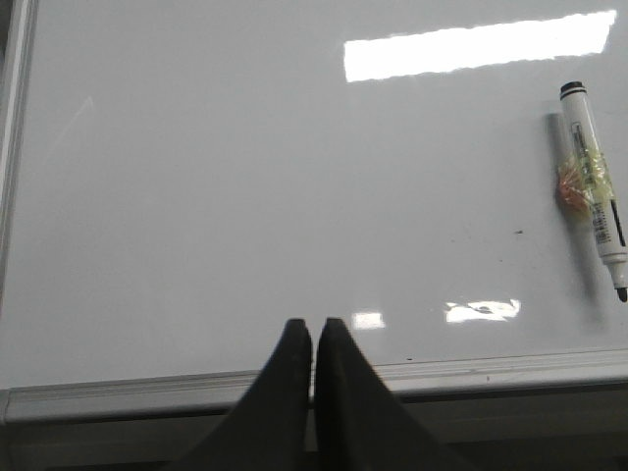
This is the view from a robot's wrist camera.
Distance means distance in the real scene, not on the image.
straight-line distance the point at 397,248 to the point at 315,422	21.2 centimetres
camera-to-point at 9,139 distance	32.8 centimetres
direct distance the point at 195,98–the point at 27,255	14.9 centimetres
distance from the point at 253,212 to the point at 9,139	17.3 centimetres
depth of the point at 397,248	30.7 centimetres
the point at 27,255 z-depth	31.0 centimetres
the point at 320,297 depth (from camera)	30.1 centimetres
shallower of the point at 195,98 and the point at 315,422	The point at 315,422
